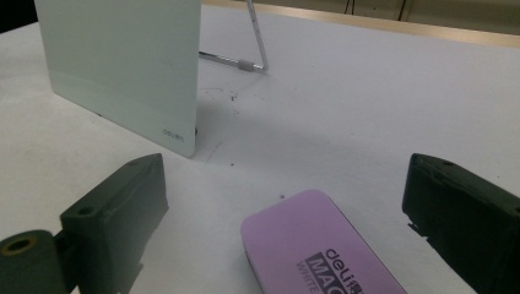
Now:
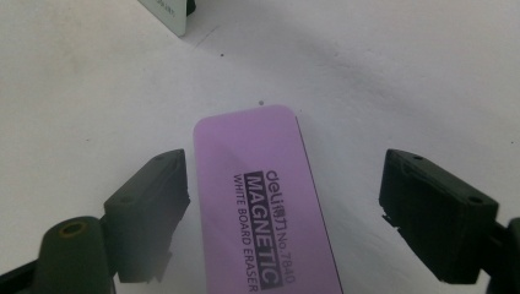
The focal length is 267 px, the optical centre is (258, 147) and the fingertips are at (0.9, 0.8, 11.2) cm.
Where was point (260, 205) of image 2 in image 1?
[334, 287]
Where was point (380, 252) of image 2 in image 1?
out of view
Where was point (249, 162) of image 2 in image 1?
[305, 247]
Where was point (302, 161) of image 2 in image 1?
[351, 232]
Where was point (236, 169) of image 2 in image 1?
[295, 258]
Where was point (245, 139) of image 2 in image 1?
[293, 226]
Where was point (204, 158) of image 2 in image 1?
[260, 255]
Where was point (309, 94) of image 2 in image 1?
[321, 179]
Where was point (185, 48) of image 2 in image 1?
[197, 165]
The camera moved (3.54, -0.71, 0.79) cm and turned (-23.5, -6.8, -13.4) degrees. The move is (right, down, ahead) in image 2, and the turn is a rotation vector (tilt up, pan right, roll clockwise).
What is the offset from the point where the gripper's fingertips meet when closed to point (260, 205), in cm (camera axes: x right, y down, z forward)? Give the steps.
Match in image 1: (334, 287)
Lens distortion: small
Corrected for the turn = (334, 287) rotated by (23.5, 6.8, 13.4) degrees = (338, 185)
Disparity in x = 338 - 260 = 78 px
Pixels from centre = 338 - 258 = 80 px
Depth = (focal length * move right - pixels from centre * move ahead) / disparity = (267 * 3.54 - 80 * 0.79) / 78 = (945.18 - 63.2) / 78 = 881.98 / 78 = 11.3 cm
Right of the camera = (x - centre x) * depth / focal length = (260 - 258) * 11.3 / 267 = 0.1 cm
Down from the camera = (y - centre y) * depth / focal length = (205 - 147) * 11.3 / 267 = 2.5 cm
Offset = (right, down, depth) - fingertips = (0.1, 2.5, 11.3) - (0.9, 0.8, 11.2) = (-0.8, 1.7, 0.1) cm
Between the fingers? maybe
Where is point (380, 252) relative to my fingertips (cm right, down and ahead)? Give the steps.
Match in image 1: out of view, so can't triangulate
Depth ~ 13.2 cm
Right of the camera = (x - centre x) * depth / focal length = (380 - 258) * 13.2 / 267 = 6.0 cm
Down from the camera = (y - centre y) * depth / focal length = (252 - 147) * 13.2 / 267 = 5.2 cm
Offset = (right, down, depth) - fingertips = (6.0, 5.2, 13.2) - (0.9, 0.8, 11.2) = (5.1, 4.4, 2.0) cm
Between the fingers? no
